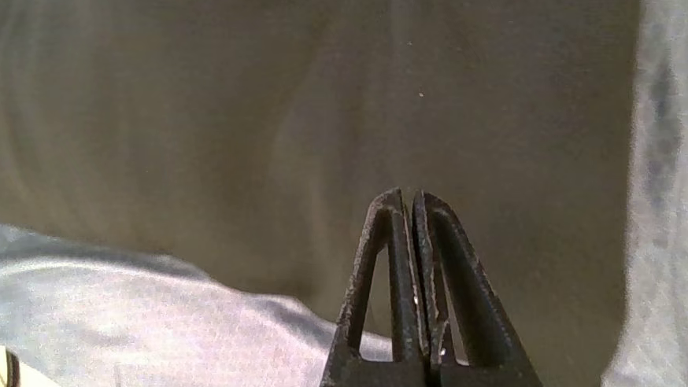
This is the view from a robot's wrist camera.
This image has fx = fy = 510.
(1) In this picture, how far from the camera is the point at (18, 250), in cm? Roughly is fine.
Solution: 38 centimeters
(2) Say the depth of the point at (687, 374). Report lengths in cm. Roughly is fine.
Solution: 20 centimeters
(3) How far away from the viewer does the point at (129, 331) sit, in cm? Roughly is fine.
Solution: 34 centimeters
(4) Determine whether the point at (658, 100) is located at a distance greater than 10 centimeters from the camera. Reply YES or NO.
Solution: YES
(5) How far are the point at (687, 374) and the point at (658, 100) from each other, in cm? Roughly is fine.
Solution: 12 centimeters
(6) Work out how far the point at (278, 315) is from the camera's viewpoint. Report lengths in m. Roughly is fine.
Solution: 0.29 meters
